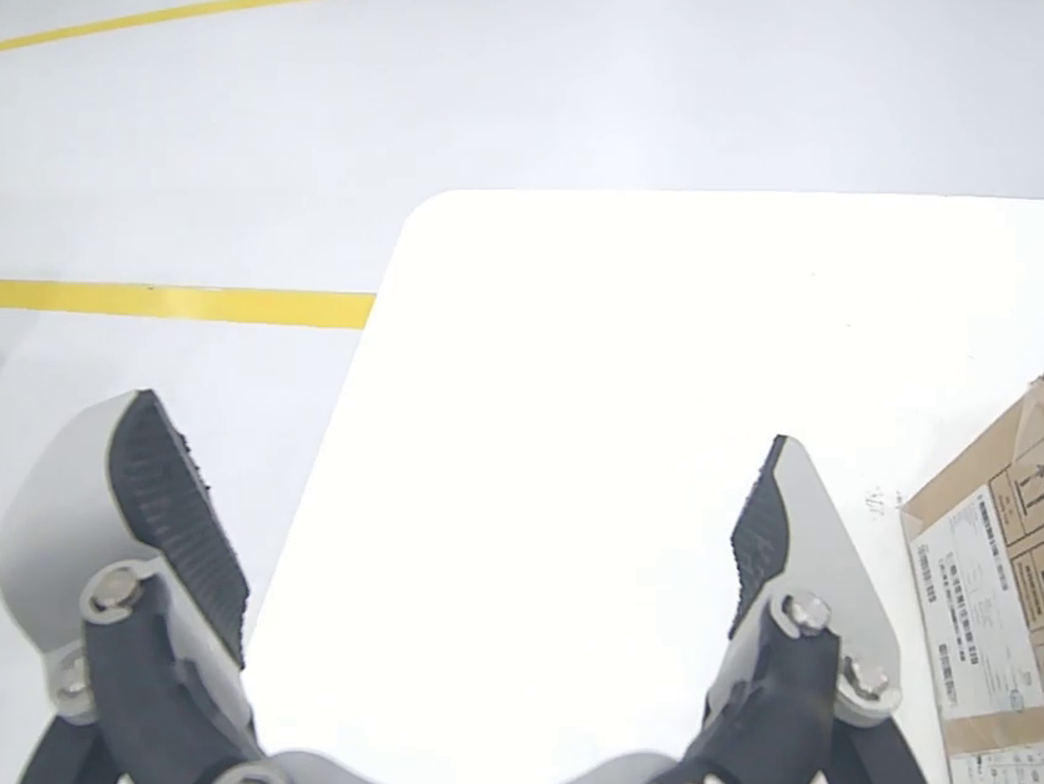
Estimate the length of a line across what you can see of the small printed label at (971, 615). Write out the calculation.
Physical size ≈ 10.0 cm
Endpoints: (948, 514), (994, 712)
Size in pixels = √((994 - 948)² + (712 - 514)²) = 203 px
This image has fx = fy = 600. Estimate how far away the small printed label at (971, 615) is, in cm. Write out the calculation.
Distance from the camera = focal length · physical size / size in pixels = 600 · 10.0 / 203 = 29.6 cm
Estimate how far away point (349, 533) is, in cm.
45.2
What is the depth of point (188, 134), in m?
1.917
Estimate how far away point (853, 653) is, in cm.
8.4
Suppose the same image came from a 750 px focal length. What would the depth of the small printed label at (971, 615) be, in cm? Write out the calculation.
Distance from the camera = focal length · physical size / size in pixels = 750 · 10.0 / 203 = 36.9 cm
